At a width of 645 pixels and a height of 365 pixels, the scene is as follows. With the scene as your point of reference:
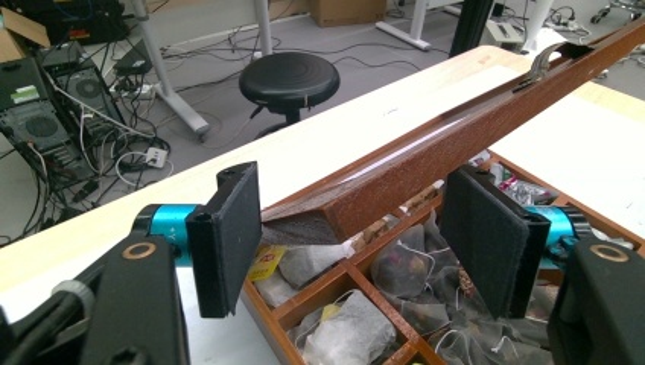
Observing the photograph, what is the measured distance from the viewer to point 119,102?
1.666m

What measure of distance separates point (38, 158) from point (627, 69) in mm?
3133

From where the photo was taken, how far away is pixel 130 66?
1851 millimetres

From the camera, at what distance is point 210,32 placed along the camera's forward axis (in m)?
2.148

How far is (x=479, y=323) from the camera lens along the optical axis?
22.3cm

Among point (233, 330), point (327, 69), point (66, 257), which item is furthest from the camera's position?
point (327, 69)

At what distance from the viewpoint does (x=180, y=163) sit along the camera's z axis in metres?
1.379

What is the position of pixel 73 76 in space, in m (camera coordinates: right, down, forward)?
(-0.943, -0.401, 1.239)

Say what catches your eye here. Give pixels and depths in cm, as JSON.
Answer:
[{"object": "box lid", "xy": [426, 157], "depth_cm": 8.2}, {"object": "stool", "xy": [291, 78], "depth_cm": 98.7}]

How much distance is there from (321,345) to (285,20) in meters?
2.679

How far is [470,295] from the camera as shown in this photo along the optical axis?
0.231 m

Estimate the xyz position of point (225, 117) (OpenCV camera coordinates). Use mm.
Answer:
(-474, -317, 1613)

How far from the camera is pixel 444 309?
20.6 cm

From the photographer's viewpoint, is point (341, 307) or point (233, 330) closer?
point (341, 307)

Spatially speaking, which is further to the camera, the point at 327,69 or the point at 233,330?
the point at 327,69

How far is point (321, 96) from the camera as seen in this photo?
96.9 centimetres

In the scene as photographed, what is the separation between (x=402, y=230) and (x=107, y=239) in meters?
0.281

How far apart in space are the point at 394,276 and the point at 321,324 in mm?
62
